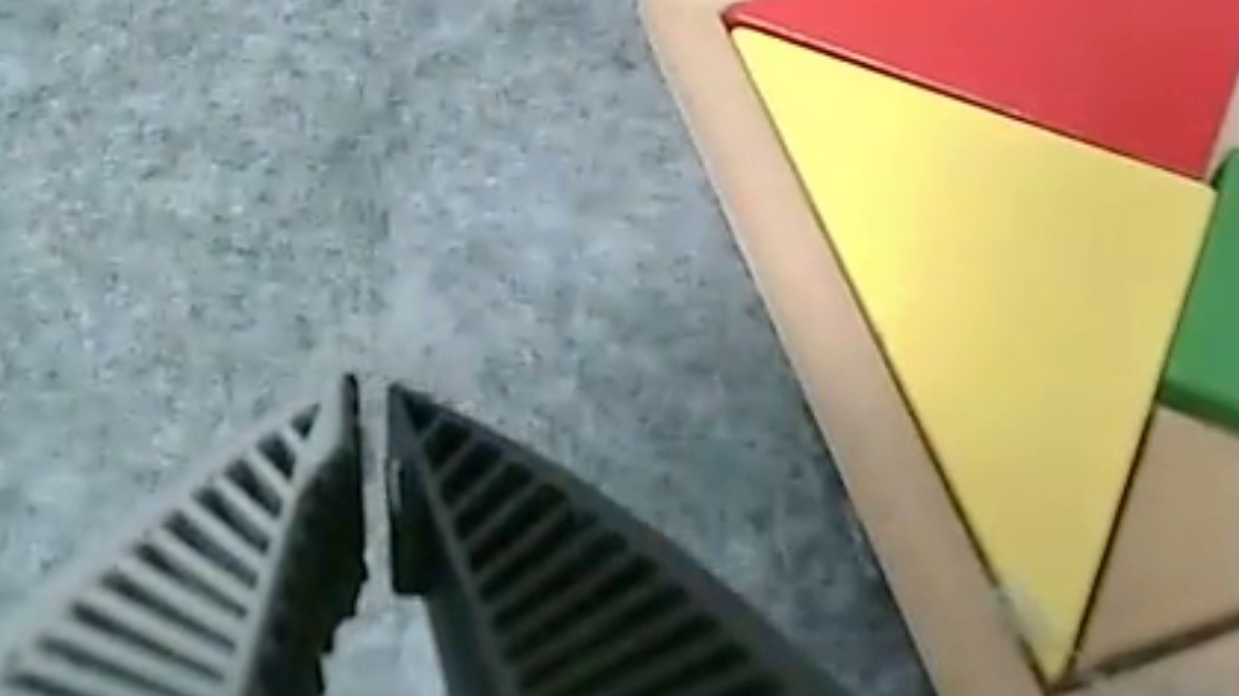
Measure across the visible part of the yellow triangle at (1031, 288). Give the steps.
True size ≈ 4.8 cm
Edges: (886, 358), (1210, 203)
Apparent size = √((1210 - 886)² + (358 - 203)²) = 359 px
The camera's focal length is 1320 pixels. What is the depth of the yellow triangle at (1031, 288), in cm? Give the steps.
Distance from the camera = focal length · true size / apparent size = 1320 · 4.8 / 359 = 17.6 cm
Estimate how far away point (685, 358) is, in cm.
18.9
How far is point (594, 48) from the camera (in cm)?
21.1
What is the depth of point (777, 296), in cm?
18.1
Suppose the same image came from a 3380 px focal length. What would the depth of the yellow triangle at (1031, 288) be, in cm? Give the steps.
Distance from the camera = focal length · true size / apparent size = 3380 · 4.8 / 359 = 45.2 cm
